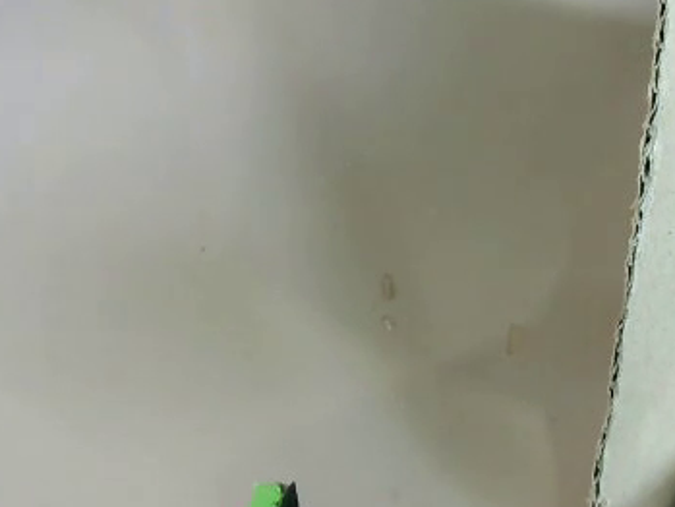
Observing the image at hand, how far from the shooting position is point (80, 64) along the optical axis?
0.247 meters

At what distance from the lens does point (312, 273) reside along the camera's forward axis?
267 mm

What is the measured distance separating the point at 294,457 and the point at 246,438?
0.071 ft

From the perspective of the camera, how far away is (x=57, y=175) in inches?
9.99

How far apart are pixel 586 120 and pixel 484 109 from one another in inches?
1.68

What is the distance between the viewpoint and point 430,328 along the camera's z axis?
0.274 metres

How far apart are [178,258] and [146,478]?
95 millimetres

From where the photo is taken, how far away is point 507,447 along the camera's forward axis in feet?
0.939

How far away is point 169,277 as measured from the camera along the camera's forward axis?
0.865 ft

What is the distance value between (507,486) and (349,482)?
0.070 m

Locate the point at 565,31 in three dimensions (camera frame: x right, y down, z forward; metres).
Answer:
(0.087, -0.087, 0.254)

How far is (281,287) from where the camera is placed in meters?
0.267

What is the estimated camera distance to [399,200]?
10.37 inches

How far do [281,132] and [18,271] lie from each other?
11.7cm

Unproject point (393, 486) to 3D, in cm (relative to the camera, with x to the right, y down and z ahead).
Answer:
(2.2, 9.9, 28.6)

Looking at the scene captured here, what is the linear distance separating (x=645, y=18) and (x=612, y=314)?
125mm

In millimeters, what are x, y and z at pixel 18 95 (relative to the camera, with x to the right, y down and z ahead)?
(-124, -60, 248)

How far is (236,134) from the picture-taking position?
0.256 metres
